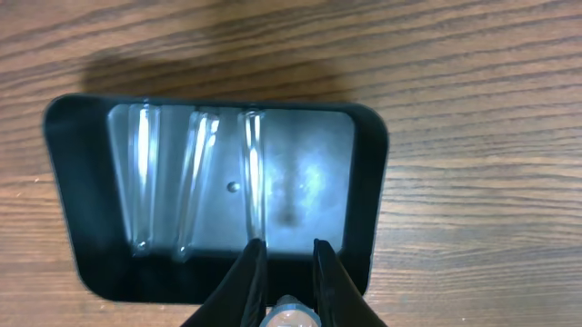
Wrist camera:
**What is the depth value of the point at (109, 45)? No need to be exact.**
18 centimeters

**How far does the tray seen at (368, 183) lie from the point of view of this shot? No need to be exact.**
18 centimeters

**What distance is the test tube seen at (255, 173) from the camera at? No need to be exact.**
21 centimeters

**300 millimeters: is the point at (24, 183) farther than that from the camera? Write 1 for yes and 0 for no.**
0

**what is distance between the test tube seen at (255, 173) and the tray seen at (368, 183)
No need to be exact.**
8 centimeters

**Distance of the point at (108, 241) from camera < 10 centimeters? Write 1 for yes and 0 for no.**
0

